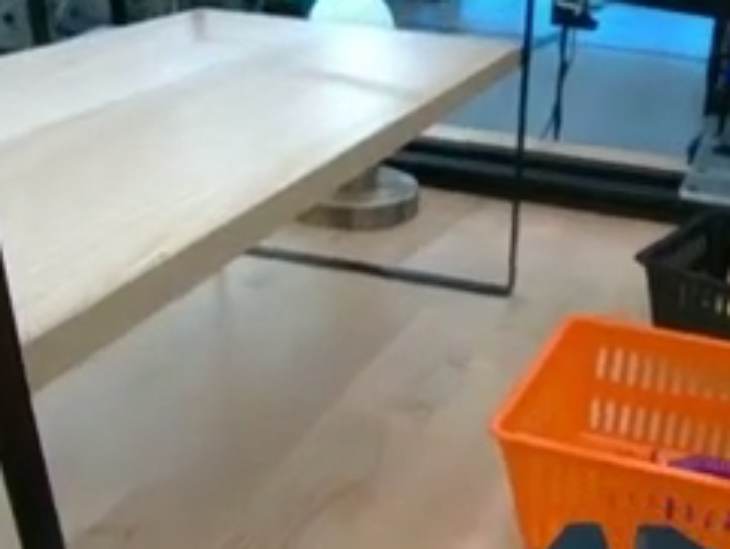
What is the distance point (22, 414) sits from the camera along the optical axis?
0.214 m

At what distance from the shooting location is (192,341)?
55.3 centimetres

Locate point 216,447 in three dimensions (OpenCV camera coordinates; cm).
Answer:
(-6.6, 7.9, 45.5)

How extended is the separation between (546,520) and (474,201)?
43.4 cm

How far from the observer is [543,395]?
399 millimetres

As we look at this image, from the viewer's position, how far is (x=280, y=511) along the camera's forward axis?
16.10 inches

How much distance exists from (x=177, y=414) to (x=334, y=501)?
10.5cm

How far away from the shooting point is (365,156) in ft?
1.222

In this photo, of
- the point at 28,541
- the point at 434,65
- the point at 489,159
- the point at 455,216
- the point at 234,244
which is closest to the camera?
the point at 28,541

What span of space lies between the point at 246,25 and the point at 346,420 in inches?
9.18

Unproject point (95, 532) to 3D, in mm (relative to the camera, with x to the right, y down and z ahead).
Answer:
(-105, 103, 400)

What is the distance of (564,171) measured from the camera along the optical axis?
0.796 meters

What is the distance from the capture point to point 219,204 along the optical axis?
30.1 cm

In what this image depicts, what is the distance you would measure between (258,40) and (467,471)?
9.92 inches

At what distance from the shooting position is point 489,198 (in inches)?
30.52

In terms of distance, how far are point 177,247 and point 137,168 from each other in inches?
2.77

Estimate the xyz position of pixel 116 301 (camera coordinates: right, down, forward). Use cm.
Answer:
(-5.8, 0.7, 24.6)

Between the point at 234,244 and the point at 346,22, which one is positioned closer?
the point at 234,244

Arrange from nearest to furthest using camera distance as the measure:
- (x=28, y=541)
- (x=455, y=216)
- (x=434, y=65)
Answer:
1. (x=28, y=541)
2. (x=434, y=65)
3. (x=455, y=216)

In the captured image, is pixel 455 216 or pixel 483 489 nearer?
pixel 483 489

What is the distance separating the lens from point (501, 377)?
1.675ft

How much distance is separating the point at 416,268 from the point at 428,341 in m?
0.105
